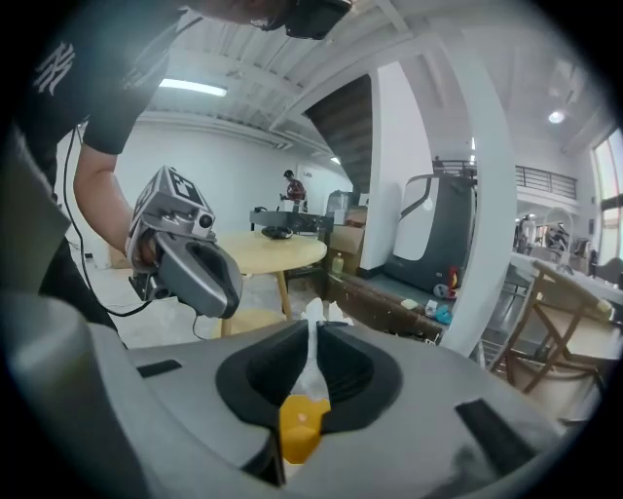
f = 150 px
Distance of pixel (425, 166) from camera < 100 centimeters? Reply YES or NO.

NO.

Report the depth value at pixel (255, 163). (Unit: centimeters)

I'd say 301.7 centimeters.

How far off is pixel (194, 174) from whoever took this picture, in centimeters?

Approximately 232.4 centimeters.

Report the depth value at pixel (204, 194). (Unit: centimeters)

I'd say 254.5 centimeters.

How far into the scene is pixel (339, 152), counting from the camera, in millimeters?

The depth is 2607 millimeters.

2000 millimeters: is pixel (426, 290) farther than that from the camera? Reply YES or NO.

NO.

